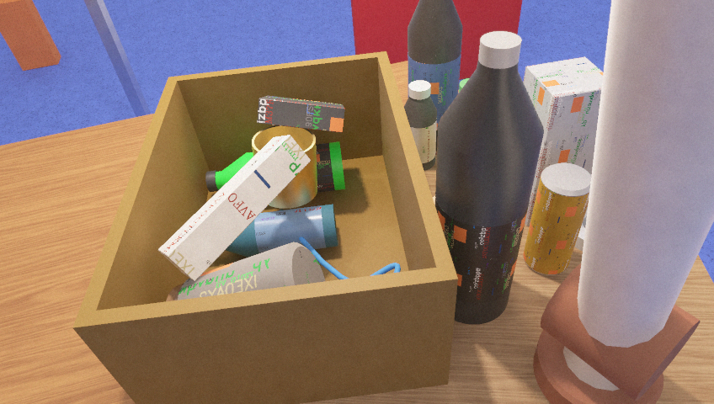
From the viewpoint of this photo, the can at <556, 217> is 52.5cm away.
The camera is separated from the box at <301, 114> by 60.5cm.
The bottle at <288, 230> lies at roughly 61.0cm from the camera.
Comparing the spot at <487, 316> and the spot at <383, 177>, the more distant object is the spot at <383, 177>.
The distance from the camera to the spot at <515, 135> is 38.9cm.
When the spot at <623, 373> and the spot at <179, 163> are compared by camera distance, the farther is the spot at <179, 163>.
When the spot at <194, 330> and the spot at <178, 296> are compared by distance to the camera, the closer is the spot at <194, 330>.
